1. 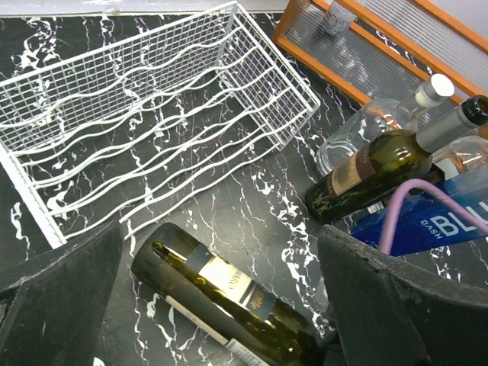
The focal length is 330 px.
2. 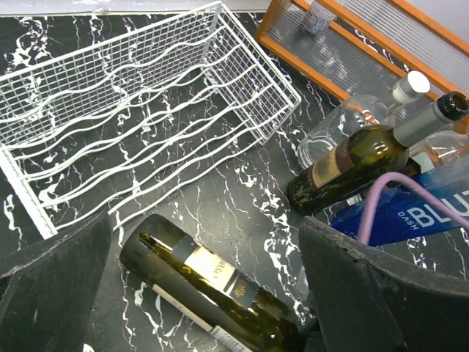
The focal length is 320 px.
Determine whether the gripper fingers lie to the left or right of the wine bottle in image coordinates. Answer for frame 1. left
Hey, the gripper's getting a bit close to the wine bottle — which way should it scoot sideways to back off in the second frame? left
